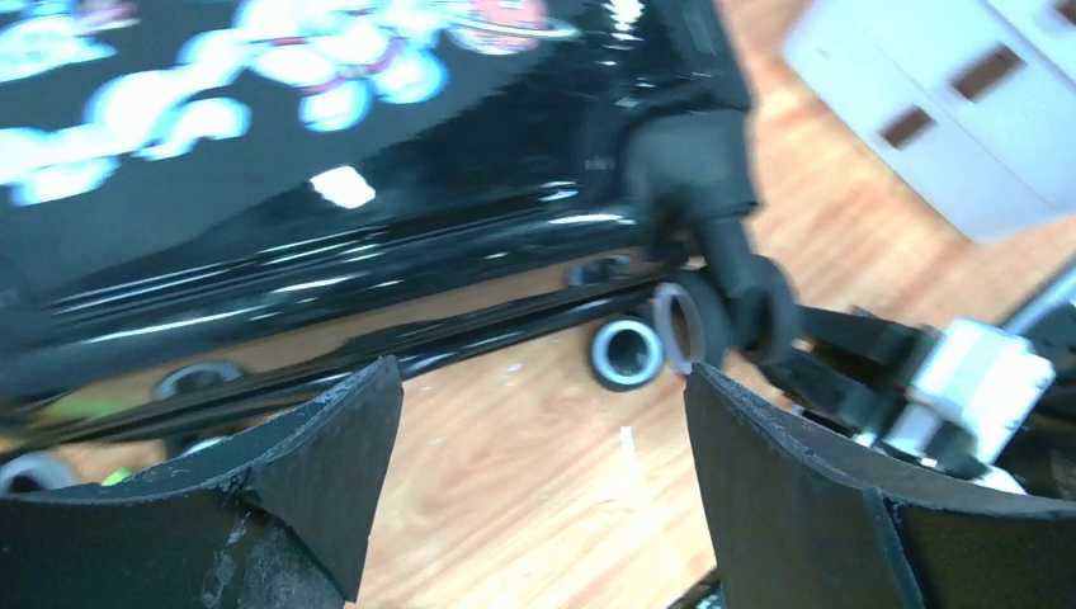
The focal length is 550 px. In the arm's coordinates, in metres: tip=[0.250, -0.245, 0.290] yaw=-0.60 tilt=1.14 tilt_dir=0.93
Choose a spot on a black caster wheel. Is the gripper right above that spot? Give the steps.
Black caster wheel: at (626, 343)
Where the gripper would land: (509, 423)
Error right in the image ≈ 0.081 m
Error up in the image ≈ 0.055 m
Image right, in the arm's axes = (cos(yaw), sin(yaw)) = (cos(-0.60), sin(-0.60)) = (0.825, -0.565)
Image up, in the arm's axes = (-sin(yaw), cos(yaw)) = (0.565, 0.825)
Move = error right * image right + error up * image up = 0.081 * (0.825, -0.565) + 0.055 * (0.565, 0.825) = (0.098, 0.000) m
New position = tip + move = (0.250, -0.245) + (0.098, 0.000) = (0.348, -0.245) m
Length of the move = sqrt(0.098^2 + 0.000^2) = 0.098 m
Lined up (within 0.02 m)? 0.098 >= 0.02, so no
